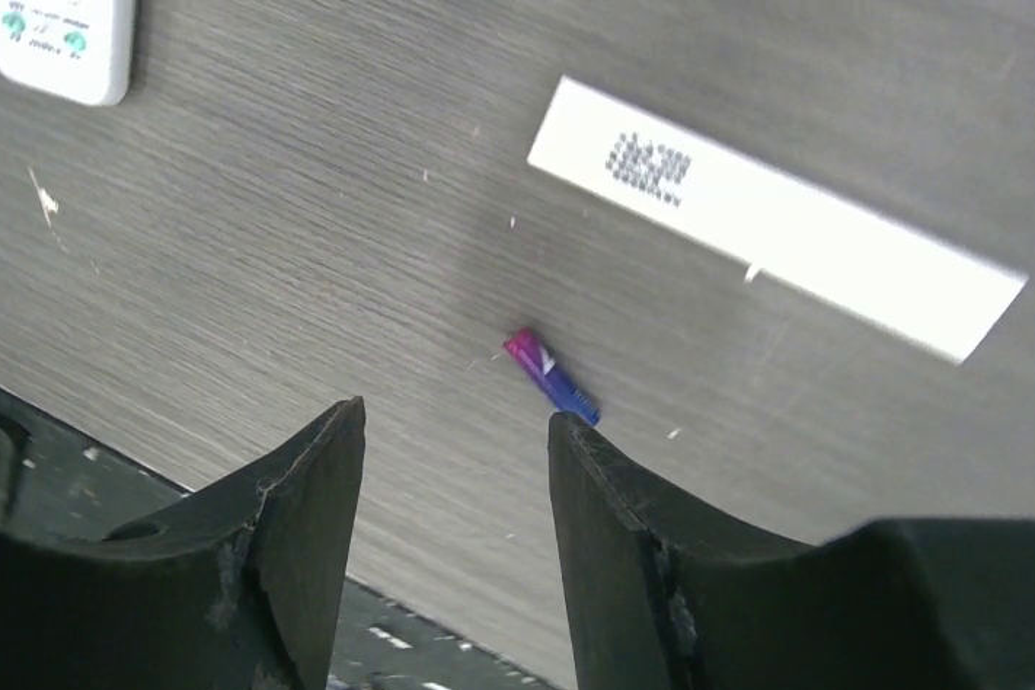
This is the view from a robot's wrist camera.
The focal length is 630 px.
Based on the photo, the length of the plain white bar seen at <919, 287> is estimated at 6 inches.
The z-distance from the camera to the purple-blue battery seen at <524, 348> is 9 inches.
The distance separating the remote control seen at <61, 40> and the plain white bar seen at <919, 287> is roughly 12 inches.
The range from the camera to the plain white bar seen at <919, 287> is 8 inches.
